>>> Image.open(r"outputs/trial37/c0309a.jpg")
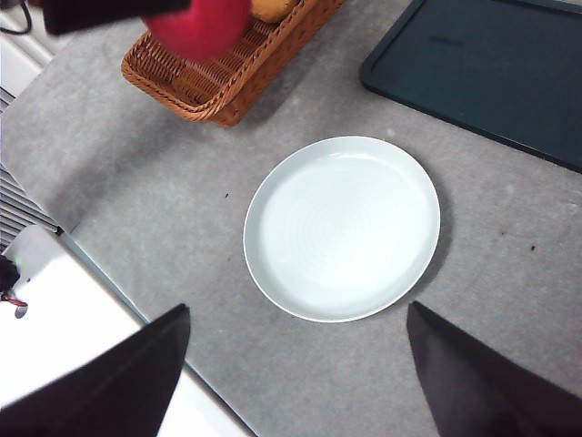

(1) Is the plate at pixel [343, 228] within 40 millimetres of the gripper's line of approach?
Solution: no
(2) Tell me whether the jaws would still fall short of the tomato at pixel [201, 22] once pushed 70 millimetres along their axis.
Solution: yes
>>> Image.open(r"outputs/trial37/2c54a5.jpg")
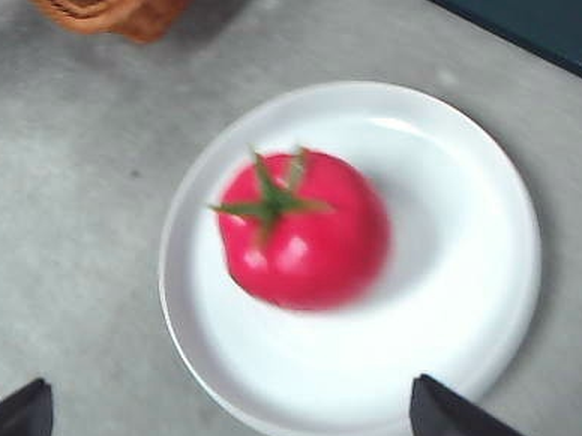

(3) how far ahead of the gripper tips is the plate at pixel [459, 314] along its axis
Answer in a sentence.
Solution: Counting only the direction the gripper points, the plate at pixel [459, 314] is ahead of the jaw tips by 177 millimetres.
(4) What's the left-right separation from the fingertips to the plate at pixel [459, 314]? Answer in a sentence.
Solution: To line the gripper up with the plate at pixel [459, 314], it needs to move 106 millimetres to the right.
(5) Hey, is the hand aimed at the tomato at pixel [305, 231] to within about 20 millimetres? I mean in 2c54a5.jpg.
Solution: no
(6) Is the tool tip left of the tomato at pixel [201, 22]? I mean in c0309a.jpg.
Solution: no
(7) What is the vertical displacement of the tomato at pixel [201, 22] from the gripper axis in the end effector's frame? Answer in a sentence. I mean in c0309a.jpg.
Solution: The tool-frame vertical offset from the gripper line to the tomato at pixel [201, 22] comes out to 92 millimetres up.
